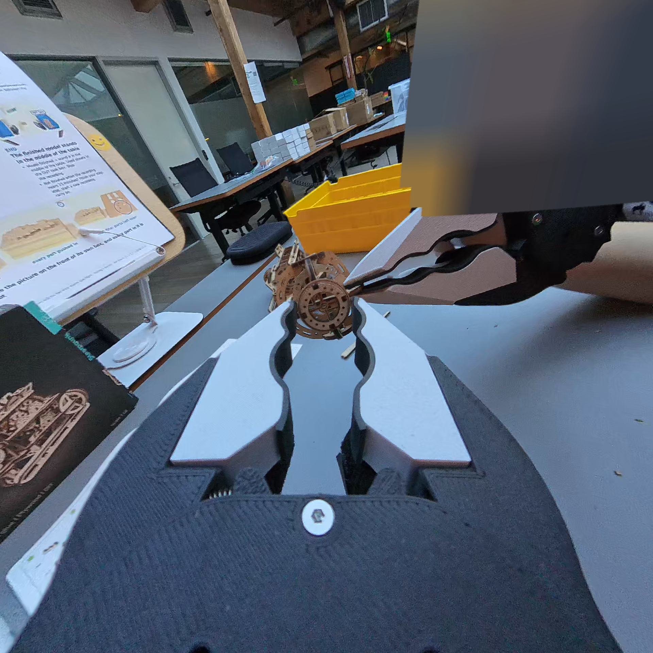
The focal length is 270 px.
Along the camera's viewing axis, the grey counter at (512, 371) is 25.1cm out.
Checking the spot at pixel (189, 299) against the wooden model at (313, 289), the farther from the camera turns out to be the spot at pixel (189, 299).
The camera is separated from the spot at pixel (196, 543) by 4.7cm.
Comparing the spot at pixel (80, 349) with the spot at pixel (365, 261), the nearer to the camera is the spot at pixel (365, 261).
